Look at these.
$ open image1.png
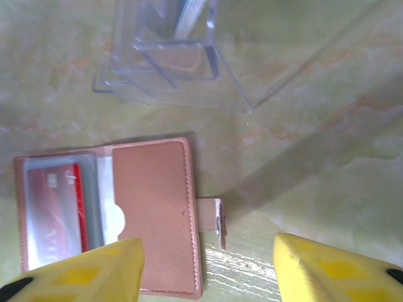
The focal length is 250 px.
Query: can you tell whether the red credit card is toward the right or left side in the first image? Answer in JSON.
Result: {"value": "left"}
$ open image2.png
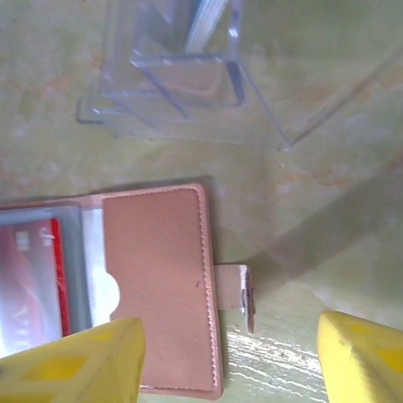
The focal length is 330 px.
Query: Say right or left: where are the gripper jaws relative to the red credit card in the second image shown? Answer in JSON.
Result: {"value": "right"}
